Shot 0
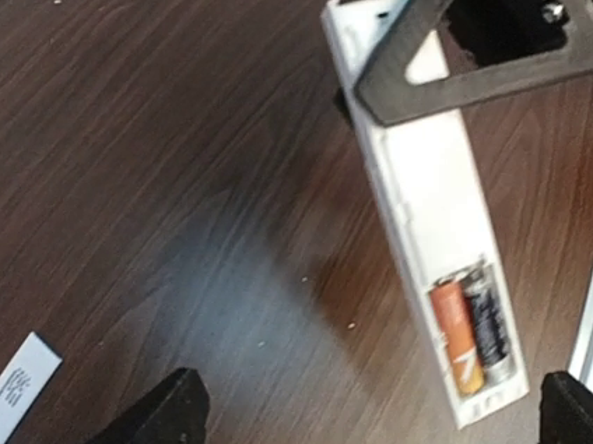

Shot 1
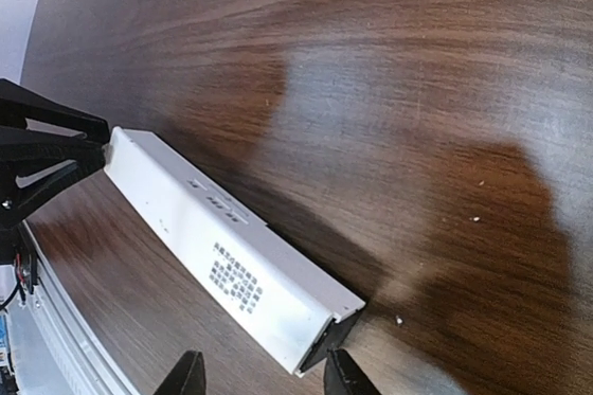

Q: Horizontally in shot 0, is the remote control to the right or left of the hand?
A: Right
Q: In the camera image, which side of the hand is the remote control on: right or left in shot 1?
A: Left
